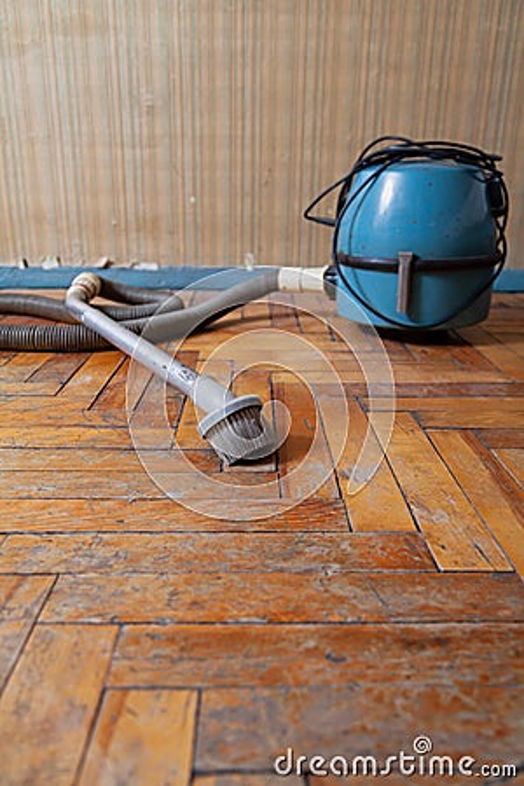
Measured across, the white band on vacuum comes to 0.05 m.
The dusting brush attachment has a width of 0.09 m.
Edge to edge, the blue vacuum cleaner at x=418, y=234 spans 0.35 m.
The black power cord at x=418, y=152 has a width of 0.37 m.
